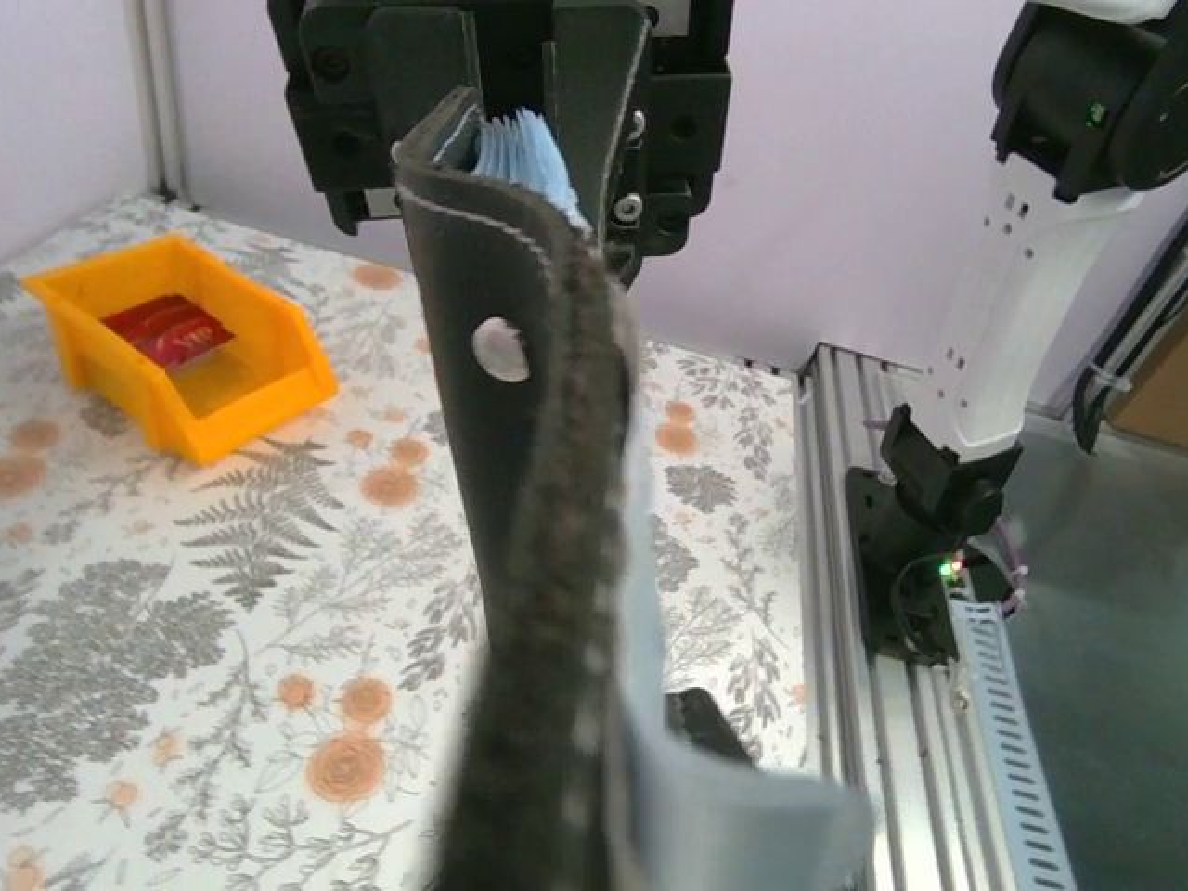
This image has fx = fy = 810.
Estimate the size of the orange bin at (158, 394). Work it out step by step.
Actual span: about 15.5 cm
Opposite edges: (82, 387), (277, 294)
Span in the image = sqrt((277 - 82)^2 + (387 - 294)^2) = 216 px
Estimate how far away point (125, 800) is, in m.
0.392
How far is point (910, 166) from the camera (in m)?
0.765
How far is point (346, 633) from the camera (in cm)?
49.0
